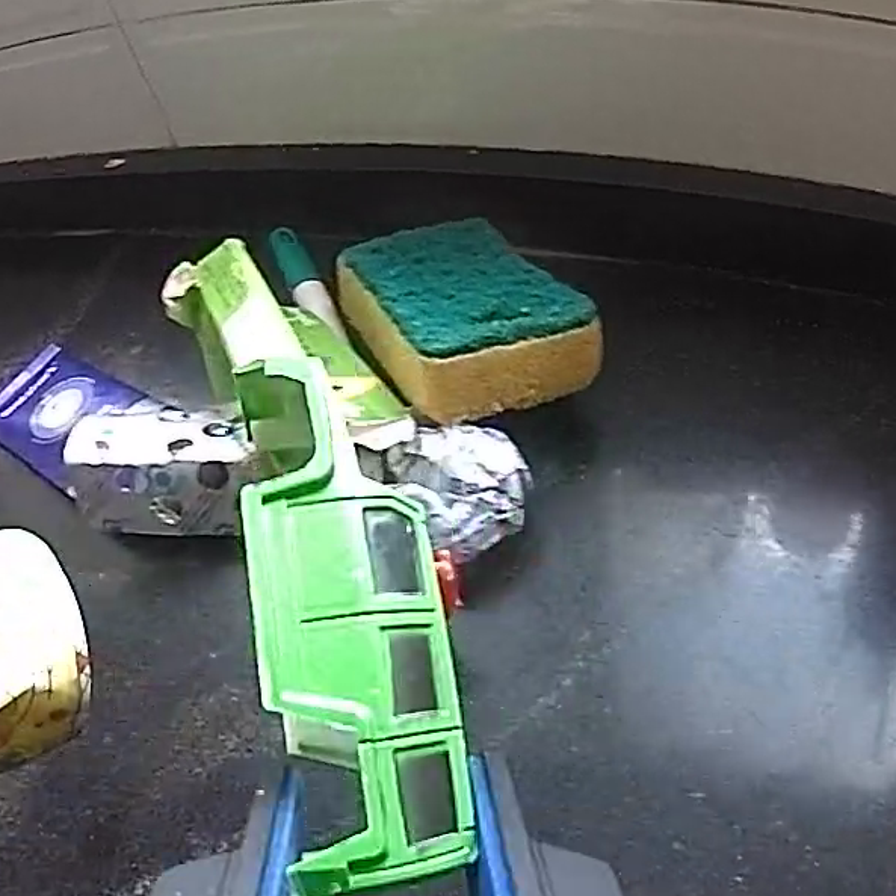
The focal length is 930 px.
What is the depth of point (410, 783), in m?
0.108
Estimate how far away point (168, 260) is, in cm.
42.9
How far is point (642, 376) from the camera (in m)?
0.325
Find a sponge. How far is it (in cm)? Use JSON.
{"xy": [475, 331], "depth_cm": 28.1}
